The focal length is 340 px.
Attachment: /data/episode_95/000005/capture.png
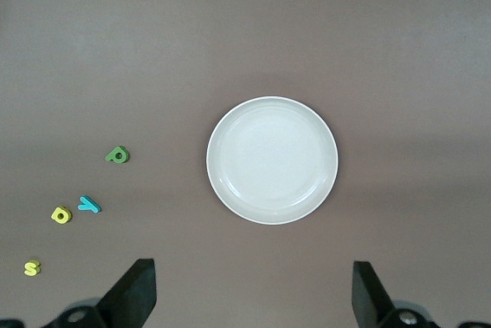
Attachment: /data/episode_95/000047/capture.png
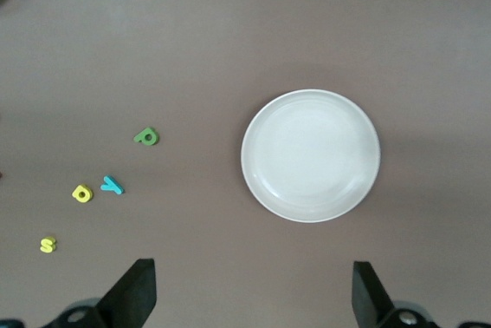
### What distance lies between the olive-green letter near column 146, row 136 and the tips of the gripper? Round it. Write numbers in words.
Forty centimetres.

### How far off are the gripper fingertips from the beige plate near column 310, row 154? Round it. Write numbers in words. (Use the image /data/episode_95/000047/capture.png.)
Thirty-five centimetres.

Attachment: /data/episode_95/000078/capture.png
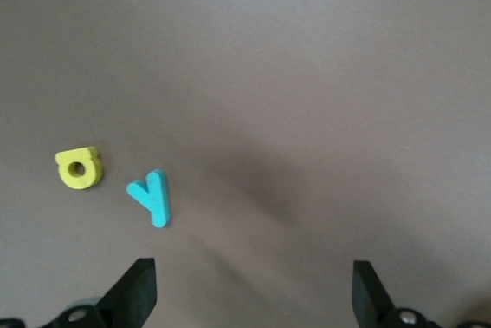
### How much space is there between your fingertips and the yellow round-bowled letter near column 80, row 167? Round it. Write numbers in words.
Thirteen centimetres.

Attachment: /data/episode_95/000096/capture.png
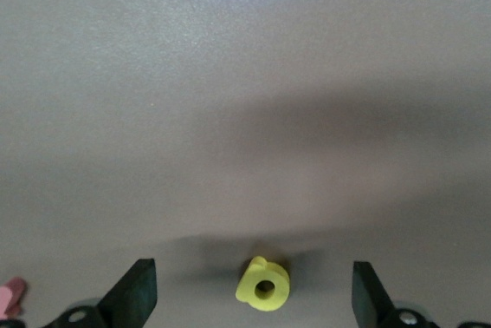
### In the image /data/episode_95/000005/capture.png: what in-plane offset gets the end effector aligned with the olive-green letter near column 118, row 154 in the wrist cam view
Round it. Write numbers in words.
Twenty-four centimetres to the left / zero centimetres up.

